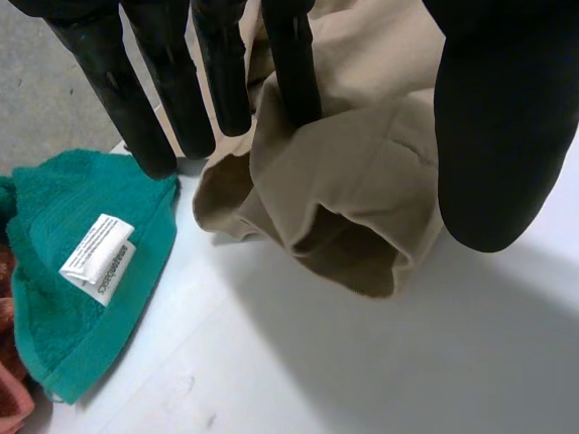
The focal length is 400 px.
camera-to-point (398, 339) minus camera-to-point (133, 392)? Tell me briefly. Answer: Around -58 mm, I think.
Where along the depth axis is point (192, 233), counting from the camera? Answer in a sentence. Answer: The camera is 255 mm from point (192, 233).
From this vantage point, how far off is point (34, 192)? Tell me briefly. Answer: Somewhere near 305 mm.
